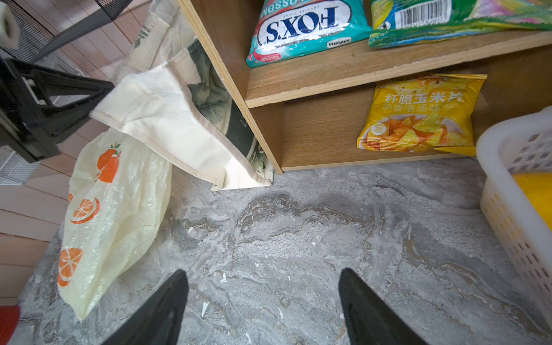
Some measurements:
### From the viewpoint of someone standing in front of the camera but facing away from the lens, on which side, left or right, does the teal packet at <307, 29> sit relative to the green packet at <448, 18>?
left

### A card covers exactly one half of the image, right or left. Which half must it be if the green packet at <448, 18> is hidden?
right

